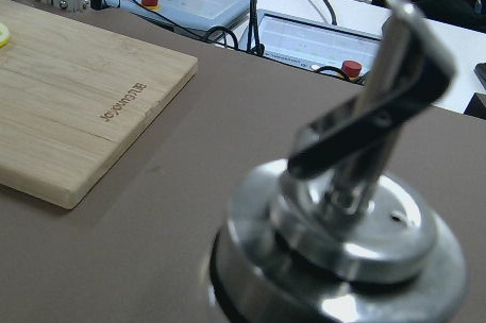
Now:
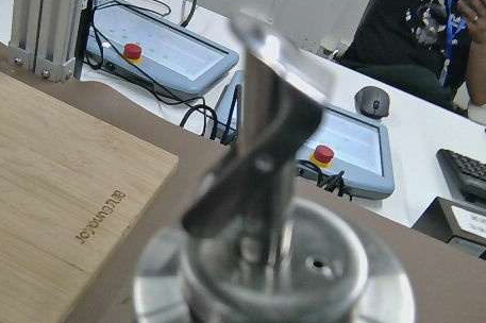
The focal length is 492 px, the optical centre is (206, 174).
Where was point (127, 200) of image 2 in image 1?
[148, 90]
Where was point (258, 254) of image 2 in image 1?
moved
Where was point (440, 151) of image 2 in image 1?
[479, 65]
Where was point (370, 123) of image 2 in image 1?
hidden
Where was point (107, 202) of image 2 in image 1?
[129, 91]
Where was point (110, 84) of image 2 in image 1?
hidden
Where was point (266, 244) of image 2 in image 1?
moved
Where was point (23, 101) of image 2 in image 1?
[44, 22]
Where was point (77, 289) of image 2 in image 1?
[104, 154]
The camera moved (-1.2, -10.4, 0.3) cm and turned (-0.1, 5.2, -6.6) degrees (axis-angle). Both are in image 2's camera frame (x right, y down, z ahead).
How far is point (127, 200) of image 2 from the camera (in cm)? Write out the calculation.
Match in image 1: (148, 90)
Lens distortion: small
Corrected for the turn = (148, 90) rotated by (0.1, -5.2, 6.6) degrees = (113, 79)
Shift in y = 79 - 200 = -121 px
Pixels from centre = 79 - 174 = -95 px
Depth = (focal length * move down - pixels from centre * move ahead) / shift = (492 * (-10.4) - (-95) * 0.3) / (-121) = (-5116.8 - (-28.5)) / (-121) = -5088.3 / (-121) = 42.1 cm
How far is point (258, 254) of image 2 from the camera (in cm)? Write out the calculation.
Match in image 1: it moved, so can't triangulate
Estimated depth ~ 14.7 cm
